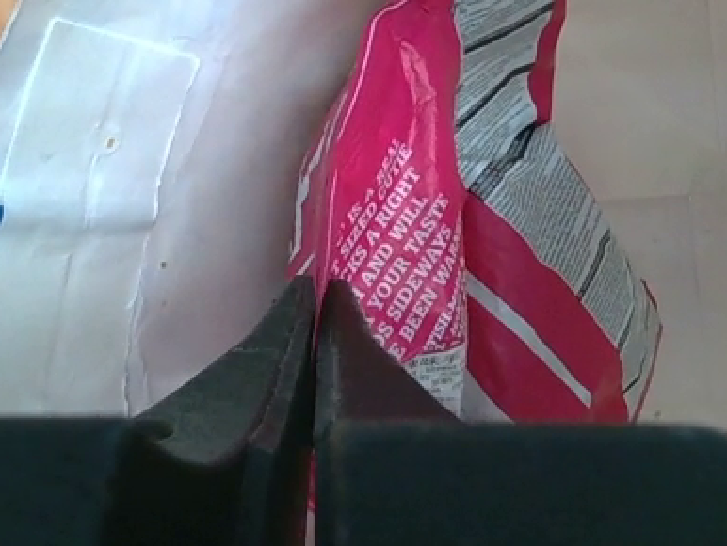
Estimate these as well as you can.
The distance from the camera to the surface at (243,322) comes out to 21.1 cm.
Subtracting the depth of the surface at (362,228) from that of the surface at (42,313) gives 2.6 cm.
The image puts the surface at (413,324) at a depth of 15.9 cm.
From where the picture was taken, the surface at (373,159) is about 15.2 cm away.
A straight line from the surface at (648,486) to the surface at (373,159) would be 12.4 cm long.
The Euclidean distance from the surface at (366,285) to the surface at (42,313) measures 8.2 cm.
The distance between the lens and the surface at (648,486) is 3.3 cm.
